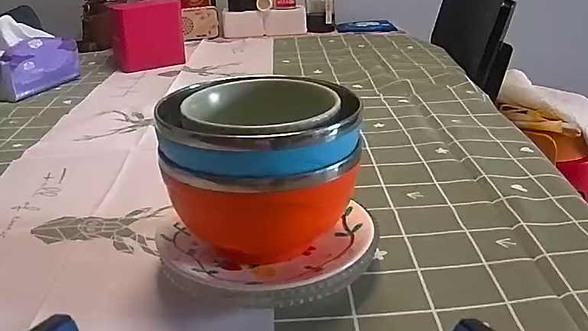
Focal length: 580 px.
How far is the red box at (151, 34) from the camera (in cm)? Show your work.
Real size ≈ 12.5 cm
Endpoints: (114, 38), (182, 31)
Size in pixels = √((182 - 114)² + (38 - 31)²) = 68 px
Depth = focal length · real size / size in pixels = 580 · 12.5 / 68 = 106.6 cm
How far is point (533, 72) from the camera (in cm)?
138.3
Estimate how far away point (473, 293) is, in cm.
35.1
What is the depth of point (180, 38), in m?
1.03
